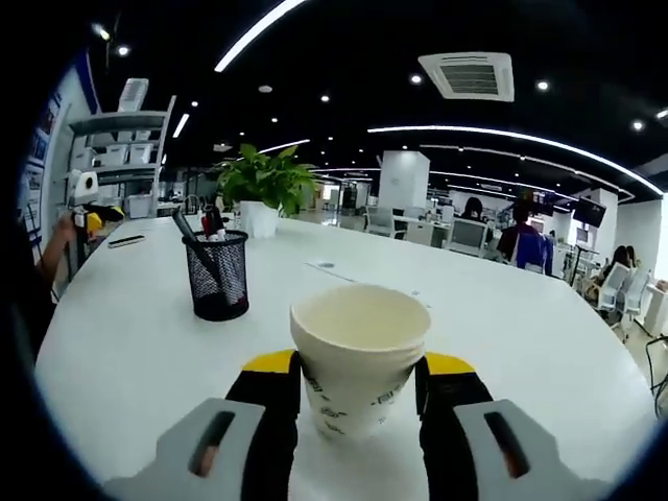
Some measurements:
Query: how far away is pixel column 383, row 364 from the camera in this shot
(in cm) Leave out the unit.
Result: 7.9
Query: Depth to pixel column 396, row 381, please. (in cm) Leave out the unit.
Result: 8.7
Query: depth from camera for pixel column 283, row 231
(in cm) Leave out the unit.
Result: 90.9
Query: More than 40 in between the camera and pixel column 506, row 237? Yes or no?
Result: Yes.
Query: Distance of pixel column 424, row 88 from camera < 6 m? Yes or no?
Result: Yes.
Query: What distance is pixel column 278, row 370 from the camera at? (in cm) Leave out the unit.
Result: 8.5
